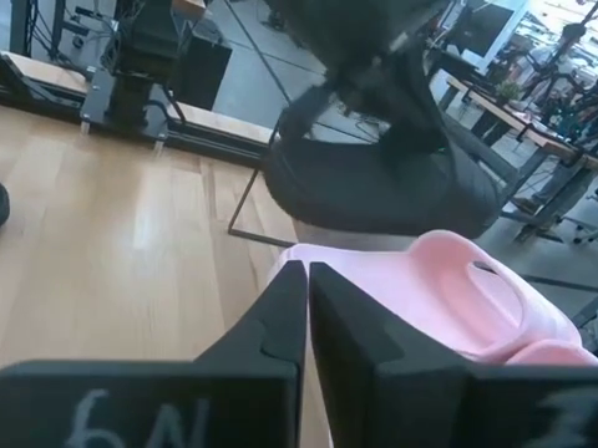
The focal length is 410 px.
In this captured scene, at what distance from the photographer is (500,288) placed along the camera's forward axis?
11.23 inches

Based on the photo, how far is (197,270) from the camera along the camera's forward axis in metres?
0.448

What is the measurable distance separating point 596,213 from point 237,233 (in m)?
4.294

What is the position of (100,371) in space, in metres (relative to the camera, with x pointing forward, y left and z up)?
(0.034, 0.017, -0.013)

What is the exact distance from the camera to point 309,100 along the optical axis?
306 millimetres

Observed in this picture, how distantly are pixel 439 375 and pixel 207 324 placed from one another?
1.228 feet

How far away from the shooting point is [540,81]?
134.64 inches

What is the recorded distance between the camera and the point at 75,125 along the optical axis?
0.559 meters

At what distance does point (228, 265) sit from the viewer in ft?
1.561

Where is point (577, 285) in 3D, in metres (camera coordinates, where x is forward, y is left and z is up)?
(3.172, -2.056, -0.457)

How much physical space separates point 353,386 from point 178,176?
545 mm

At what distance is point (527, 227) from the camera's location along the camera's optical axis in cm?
334.1

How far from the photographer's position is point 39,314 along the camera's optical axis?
323 millimetres

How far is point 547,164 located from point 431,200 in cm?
321.2

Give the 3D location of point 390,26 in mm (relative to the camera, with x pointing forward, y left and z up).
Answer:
(302, -66, 145)

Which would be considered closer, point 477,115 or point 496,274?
point 496,274

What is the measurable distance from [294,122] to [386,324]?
249 mm

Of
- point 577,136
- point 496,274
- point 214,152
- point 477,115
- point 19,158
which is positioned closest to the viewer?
point 496,274

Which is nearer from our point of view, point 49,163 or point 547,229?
point 49,163

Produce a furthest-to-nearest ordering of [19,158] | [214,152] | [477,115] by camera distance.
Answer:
[477,115]
[214,152]
[19,158]

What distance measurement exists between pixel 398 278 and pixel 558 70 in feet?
12.943

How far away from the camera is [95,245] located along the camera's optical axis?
40.7 centimetres
